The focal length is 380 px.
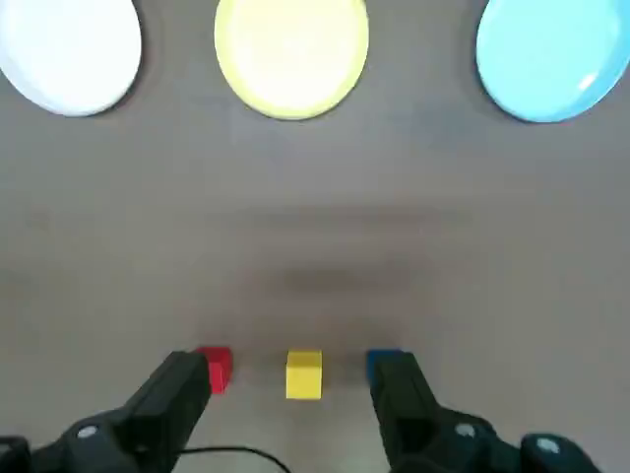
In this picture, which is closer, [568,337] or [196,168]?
[196,168]

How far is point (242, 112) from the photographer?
0.488m

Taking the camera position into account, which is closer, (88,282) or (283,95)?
(283,95)

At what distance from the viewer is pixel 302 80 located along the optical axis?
470 millimetres

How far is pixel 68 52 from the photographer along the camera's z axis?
469 mm

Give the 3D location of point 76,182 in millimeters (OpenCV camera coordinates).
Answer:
(-327, -78, 511)

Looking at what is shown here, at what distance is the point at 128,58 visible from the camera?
1.528 feet

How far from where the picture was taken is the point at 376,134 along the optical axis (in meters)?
0.493

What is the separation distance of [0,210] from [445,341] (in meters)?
0.657

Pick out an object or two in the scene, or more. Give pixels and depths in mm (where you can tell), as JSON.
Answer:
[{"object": "red cube", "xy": [217, 368], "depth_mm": 520}, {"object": "yellow cube", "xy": [302, 375], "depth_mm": 524}, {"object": "blue cube", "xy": [373, 356]}]

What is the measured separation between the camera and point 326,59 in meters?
0.464

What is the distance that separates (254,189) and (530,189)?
0.370 m

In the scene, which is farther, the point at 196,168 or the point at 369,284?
the point at 369,284

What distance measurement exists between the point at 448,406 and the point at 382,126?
1.426 feet

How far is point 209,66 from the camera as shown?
0.474 metres

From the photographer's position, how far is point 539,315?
553mm

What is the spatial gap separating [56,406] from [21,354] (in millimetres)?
99

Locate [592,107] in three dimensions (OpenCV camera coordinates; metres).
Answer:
(0.351, -0.170, 0.483)
